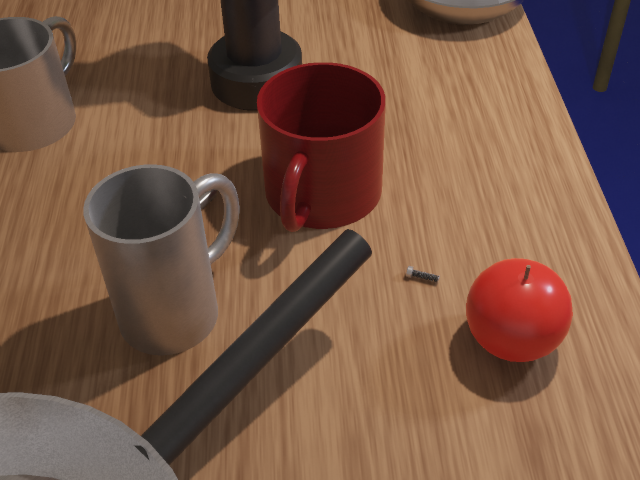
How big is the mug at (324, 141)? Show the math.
True span ~ 11.9 cm
Endpoints: (317, 62), (332, 227)
Span in pixels = sqrt((332 - 317)**2 + (227 - 62)**2) = 166 px
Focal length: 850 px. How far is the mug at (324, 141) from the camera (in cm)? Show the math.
Distance from the camera = focal length * true span / span in pixels = 850 * 11.9 / 166 = 60.9 cm
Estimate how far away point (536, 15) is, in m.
1.897
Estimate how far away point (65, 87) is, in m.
0.675
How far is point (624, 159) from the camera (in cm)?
155.4
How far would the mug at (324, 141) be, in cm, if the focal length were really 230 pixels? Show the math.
Distance from the camera = focal length * true span / span in pixels = 230 * 11.9 / 166 = 16.5 cm
